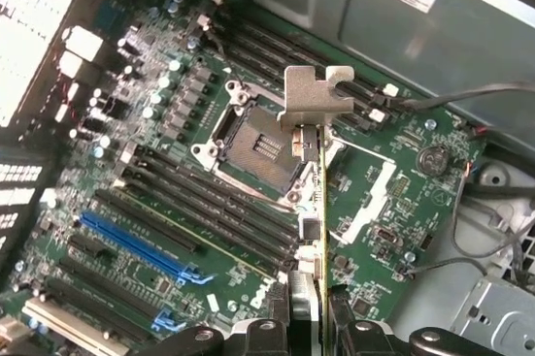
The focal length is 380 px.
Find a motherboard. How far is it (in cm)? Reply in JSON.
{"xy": [164, 233], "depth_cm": 28.8}
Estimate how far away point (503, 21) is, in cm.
15.4
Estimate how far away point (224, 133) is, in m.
0.293
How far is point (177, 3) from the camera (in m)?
0.290
